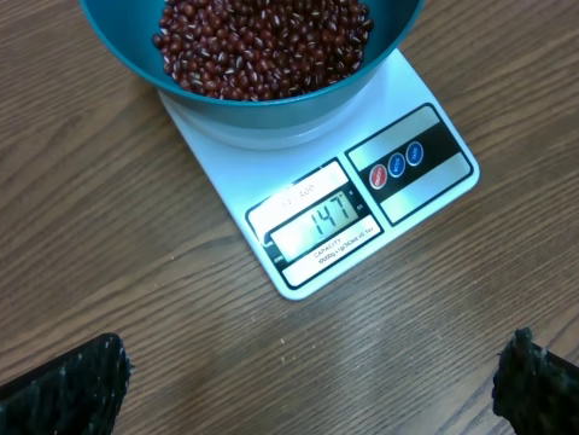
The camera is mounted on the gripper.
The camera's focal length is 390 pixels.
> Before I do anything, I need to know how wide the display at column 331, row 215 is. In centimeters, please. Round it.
2 cm.
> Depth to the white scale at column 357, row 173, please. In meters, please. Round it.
0.25 m.
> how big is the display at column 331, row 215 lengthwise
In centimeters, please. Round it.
5 cm.
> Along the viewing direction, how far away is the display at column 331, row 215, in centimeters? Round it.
24 cm.
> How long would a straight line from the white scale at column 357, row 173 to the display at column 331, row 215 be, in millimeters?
32 mm.
